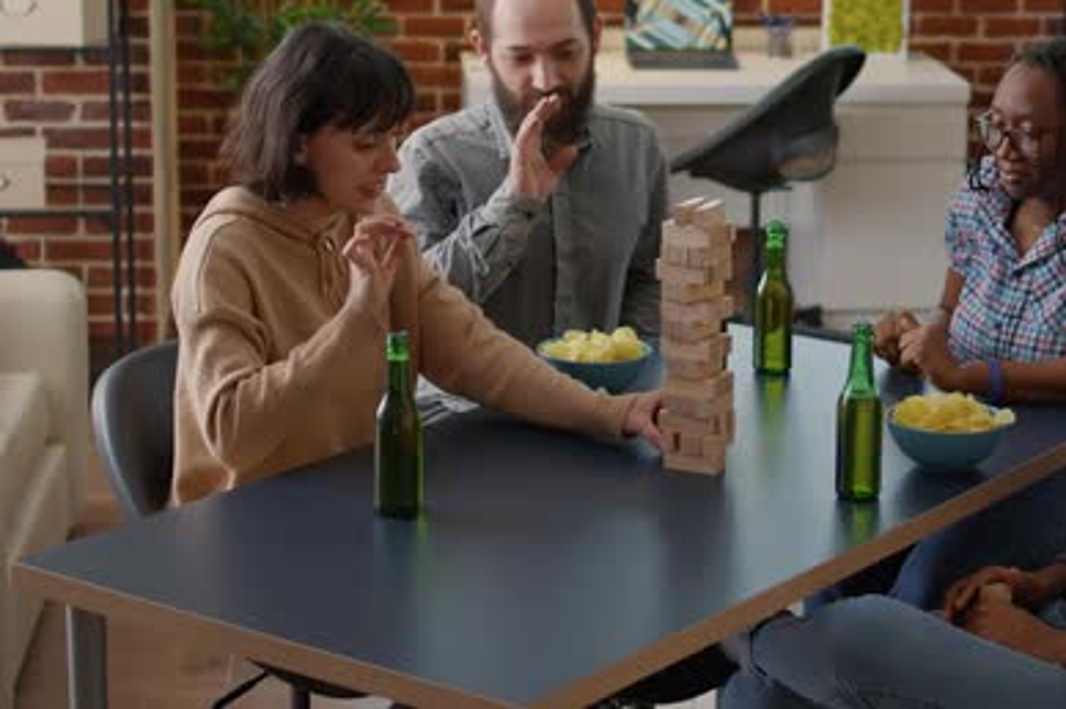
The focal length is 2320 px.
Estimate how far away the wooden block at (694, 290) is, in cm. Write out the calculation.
Opposite edges: (661, 291), (728, 293)
Actual size ≈ 8.1 cm
Size in pixels = √((728 − 661)² + (293 − 291)²) = 67 px
Depth = focal length × actual size ÷ size in pixels = 2320 × 8.1 ÷ 67 = 280.5 cm
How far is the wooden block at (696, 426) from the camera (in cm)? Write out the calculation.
Opposite edges: (659, 423), (734, 426)
Actual size ≈ 9.4 cm
Size in pixels = √((734 − 659)² + (426 − 423)²) = 75 px
Depth = focal length × actual size ÷ size in pixels = 2320 × 9.4 ÷ 75 = 290.8 cm
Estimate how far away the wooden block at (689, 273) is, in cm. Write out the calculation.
Opposite edges: (656, 270), (731, 275)
Actual size ≈ 9.1 cm
Size in pixels = √((731 − 656)² + (275 − 270)²) = 75 px
Depth = focal length × actual size ÷ size in pixels = 2320 × 9.1 ÷ 75 = 281.5 cm
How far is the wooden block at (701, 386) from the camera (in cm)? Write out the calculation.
Opposite edges: (661, 389), (733, 383)
Actual size ≈ 8.9 cm
Size in pixels = √((733 − 661)² + (389 − 383)²) = 72 px
Depth = focal length × actual size ÷ size in pixels = 2320 × 8.9 ÷ 72 = 286.8 cm
